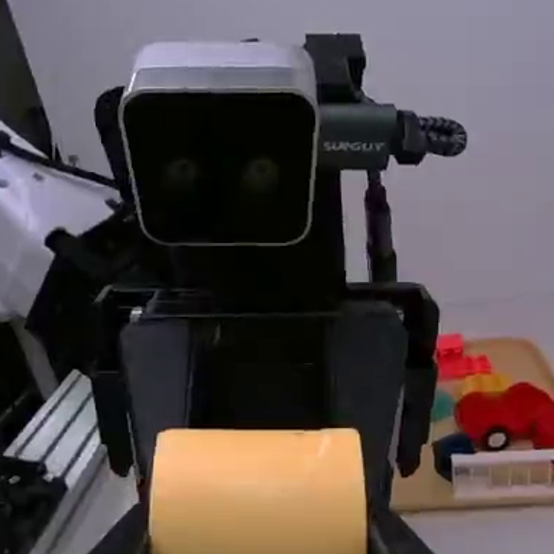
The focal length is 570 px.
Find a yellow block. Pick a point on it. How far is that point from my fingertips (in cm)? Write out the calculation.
Where the fingertips would meet: at (263, 531), depth ≈ 9.5 cm
Yellow block: at (259, 511), depth ≈ 8.1 cm
Ahead = object depth - fingertip depth = 8.1 - 9.5 = -1.4 cm
Right of the fingertips ≈ -0.1 cm
Down from the fingertips ≈ -0.8 cm
Straight-line distance = √(ahead² + right² + down²) = √((-1.4)² + (-0.1)² + (-0.8)²) = 1.6 cm
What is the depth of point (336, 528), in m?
0.081
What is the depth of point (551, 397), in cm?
59.3
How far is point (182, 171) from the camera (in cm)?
12.3
